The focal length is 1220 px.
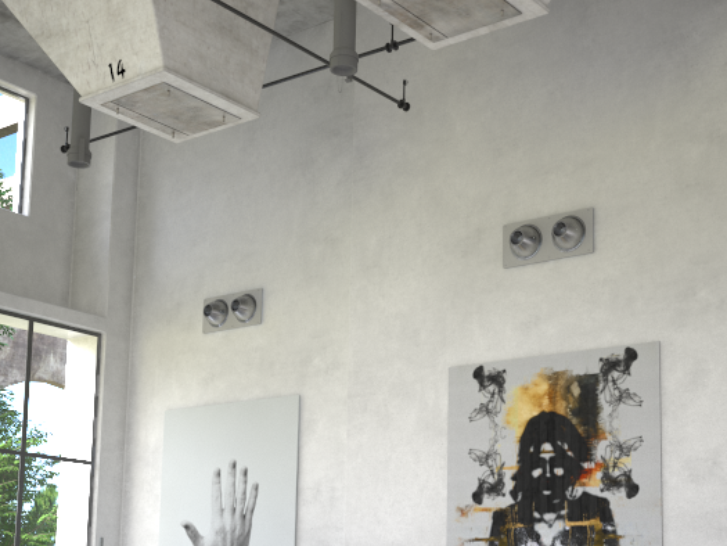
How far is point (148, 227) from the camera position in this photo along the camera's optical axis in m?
17.0

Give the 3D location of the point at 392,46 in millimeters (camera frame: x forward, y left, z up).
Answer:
(12303, -284, 2190)

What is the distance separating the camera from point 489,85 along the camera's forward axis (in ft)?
43.6

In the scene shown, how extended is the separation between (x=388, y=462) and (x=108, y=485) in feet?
15.7

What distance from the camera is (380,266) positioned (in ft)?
44.8

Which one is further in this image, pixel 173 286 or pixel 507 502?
pixel 173 286

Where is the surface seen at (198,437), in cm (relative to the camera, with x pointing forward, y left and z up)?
(1543, 211, -210)

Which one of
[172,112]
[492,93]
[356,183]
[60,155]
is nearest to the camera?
[172,112]

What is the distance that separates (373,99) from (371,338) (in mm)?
2812

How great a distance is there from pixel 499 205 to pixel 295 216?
3309 millimetres

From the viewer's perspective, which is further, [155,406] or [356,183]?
[155,406]

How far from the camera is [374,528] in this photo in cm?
1287

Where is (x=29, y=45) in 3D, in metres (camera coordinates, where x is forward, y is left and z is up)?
(16.51, 4.40, 2.96)

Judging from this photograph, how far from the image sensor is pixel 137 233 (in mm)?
17097

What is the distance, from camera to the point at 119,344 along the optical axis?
1652 cm

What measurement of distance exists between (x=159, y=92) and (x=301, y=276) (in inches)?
175

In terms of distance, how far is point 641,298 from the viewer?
38.0ft

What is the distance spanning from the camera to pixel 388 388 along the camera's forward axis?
1320cm

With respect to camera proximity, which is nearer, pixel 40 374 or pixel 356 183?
pixel 356 183

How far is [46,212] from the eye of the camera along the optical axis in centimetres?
1693

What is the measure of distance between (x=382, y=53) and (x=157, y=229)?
172 inches

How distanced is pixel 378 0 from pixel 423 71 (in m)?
4.35

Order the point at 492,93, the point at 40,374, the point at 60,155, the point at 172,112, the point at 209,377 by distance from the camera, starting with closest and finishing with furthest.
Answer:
the point at 172,112, the point at 492,93, the point at 209,377, the point at 60,155, the point at 40,374
